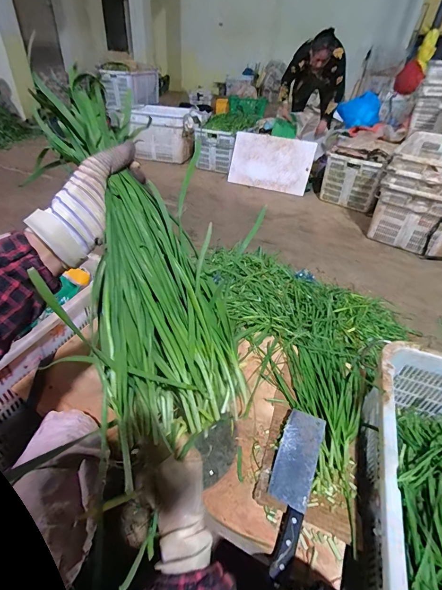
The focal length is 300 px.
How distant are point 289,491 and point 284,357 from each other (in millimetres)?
308

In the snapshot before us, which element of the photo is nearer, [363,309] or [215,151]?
[363,309]

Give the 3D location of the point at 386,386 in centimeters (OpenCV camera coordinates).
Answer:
(33.1, 18.3, 60.6)

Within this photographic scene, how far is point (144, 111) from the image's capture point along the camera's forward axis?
2.373 m

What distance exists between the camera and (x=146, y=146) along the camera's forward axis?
2454mm

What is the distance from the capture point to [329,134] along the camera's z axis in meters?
2.465

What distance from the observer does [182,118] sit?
7.637 ft

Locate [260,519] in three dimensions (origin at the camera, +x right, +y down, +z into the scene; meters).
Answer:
(0.066, 0.379, 0.504)

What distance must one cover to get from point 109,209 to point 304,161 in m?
2.089

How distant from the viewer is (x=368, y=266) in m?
1.534

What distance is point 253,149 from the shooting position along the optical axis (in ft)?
7.158

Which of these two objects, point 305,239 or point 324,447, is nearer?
point 324,447

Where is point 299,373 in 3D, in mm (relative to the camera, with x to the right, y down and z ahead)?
(187, 188, 718)

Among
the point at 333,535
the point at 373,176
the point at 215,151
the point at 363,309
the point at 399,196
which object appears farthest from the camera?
the point at 215,151

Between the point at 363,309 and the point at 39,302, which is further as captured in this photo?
the point at 363,309

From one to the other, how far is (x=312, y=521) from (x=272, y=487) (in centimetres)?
7.8

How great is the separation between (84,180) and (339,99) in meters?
2.602

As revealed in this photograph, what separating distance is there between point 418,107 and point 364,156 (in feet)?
1.732

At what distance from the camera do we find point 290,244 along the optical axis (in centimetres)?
167.1

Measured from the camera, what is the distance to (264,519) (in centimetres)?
50.3

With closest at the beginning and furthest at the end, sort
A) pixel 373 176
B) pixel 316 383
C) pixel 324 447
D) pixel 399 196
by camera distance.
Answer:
pixel 324 447
pixel 316 383
pixel 399 196
pixel 373 176

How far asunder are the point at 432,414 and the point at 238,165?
1989 mm

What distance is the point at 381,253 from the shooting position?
1.636 m
